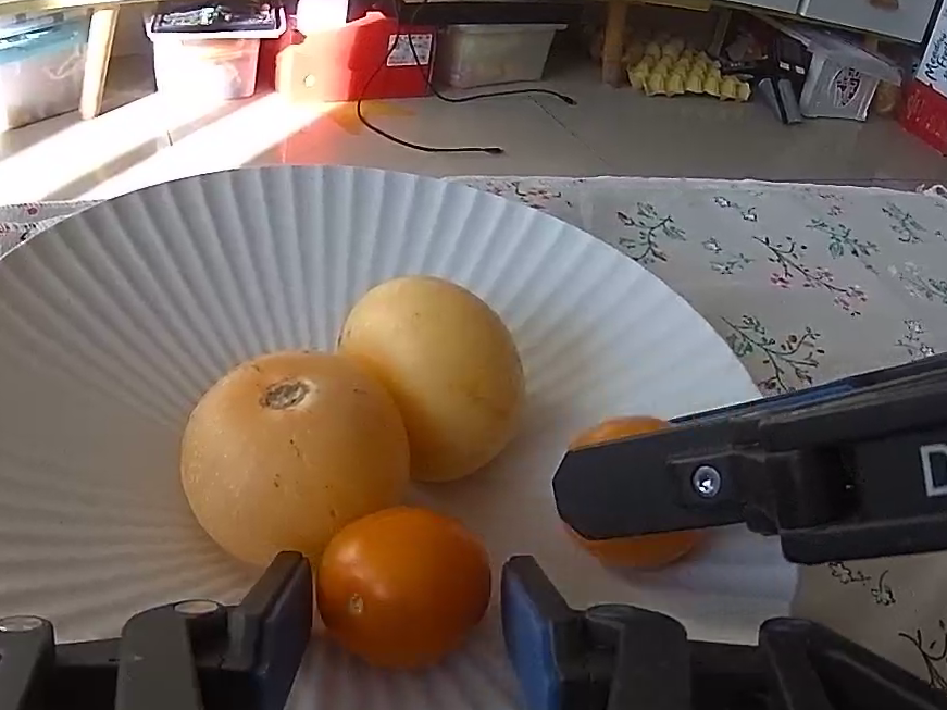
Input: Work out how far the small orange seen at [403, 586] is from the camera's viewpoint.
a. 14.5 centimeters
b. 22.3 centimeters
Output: a
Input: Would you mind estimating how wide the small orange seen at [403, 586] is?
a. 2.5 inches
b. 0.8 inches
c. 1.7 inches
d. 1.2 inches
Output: d
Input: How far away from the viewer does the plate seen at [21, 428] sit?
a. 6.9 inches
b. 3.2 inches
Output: a
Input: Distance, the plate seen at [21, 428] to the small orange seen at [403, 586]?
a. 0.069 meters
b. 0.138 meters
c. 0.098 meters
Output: c
